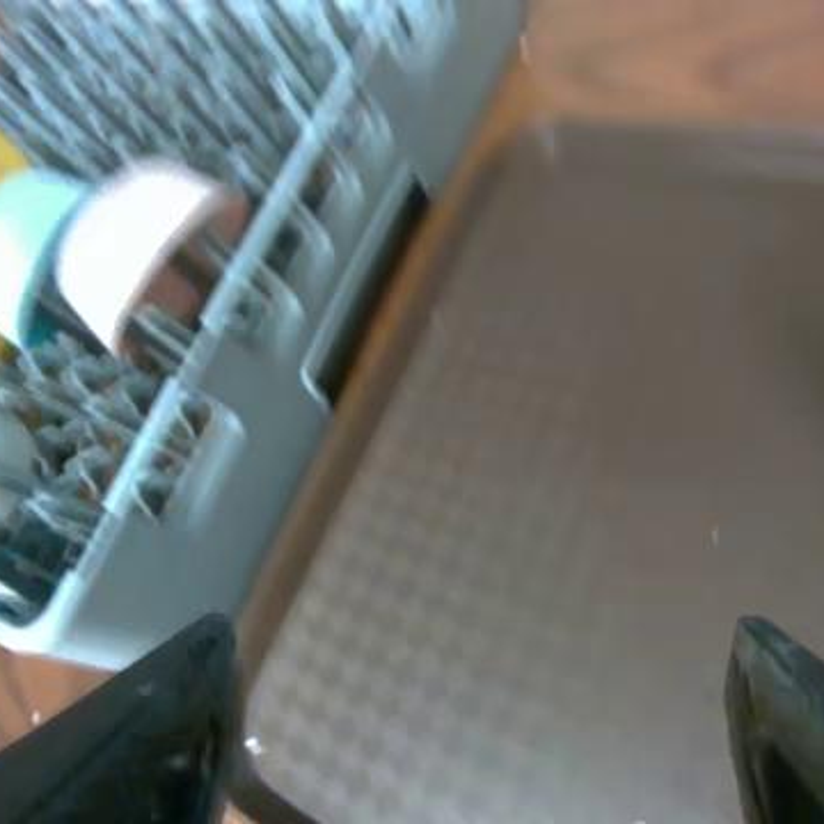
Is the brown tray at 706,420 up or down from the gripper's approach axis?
down

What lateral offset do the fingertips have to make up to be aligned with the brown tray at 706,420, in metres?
0.10 m right

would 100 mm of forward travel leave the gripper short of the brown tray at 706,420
yes

